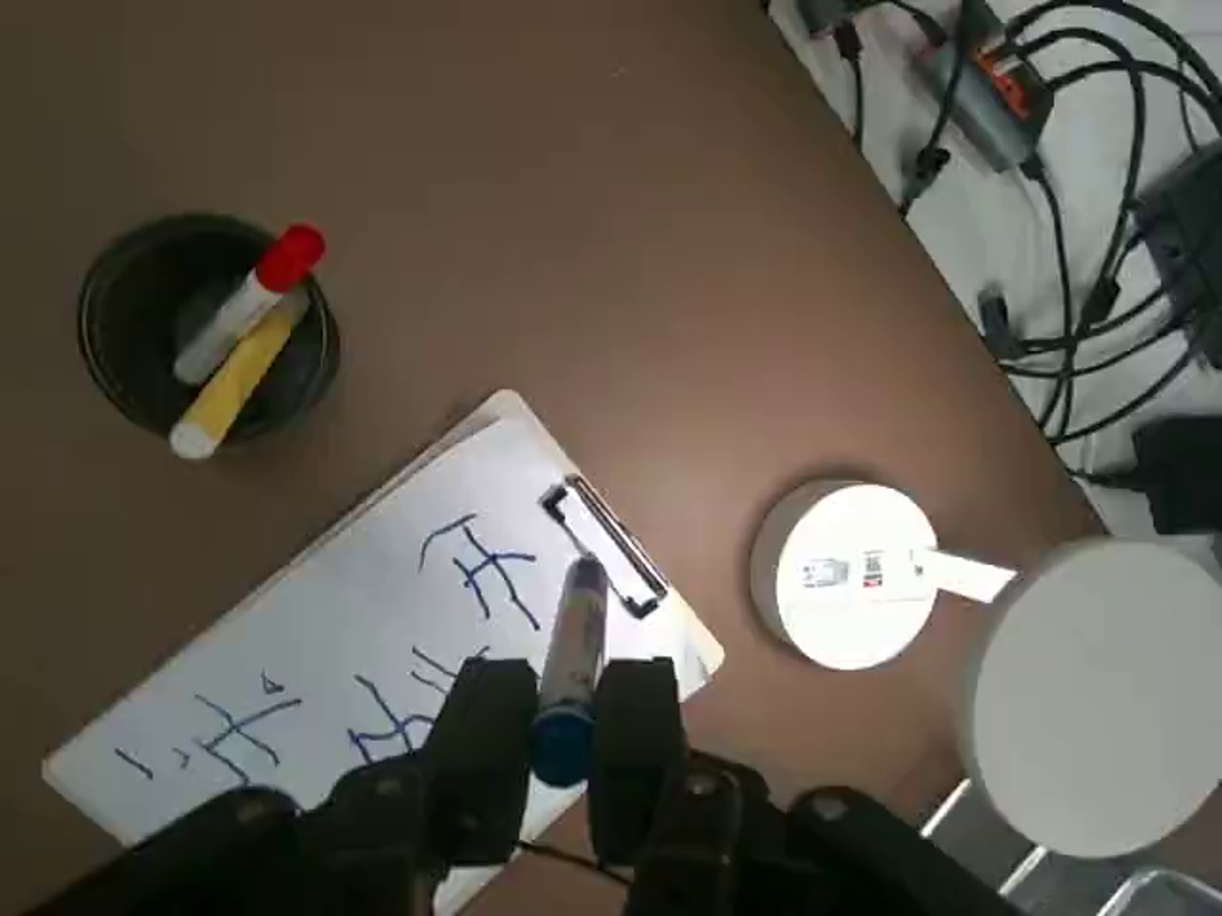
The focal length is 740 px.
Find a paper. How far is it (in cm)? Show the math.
Position in the image: (325, 678)
Endpoints: (101, 825), (551, 521)
Apparent size = sqrt((551 - 101)^2 + (825 - 521)^2) = 543 px
Actual size: about 28.0 cm
Depth = focal length * actual size / apparent size = 740 * 28.0 / 543 = 38.2 cm
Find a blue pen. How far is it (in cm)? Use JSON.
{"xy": [562, 735], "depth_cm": 12.4}
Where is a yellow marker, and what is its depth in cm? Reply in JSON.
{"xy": [197, 434], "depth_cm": 27.2}
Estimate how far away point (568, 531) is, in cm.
43.1
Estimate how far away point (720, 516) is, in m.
0.461
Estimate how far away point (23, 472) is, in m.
0.355
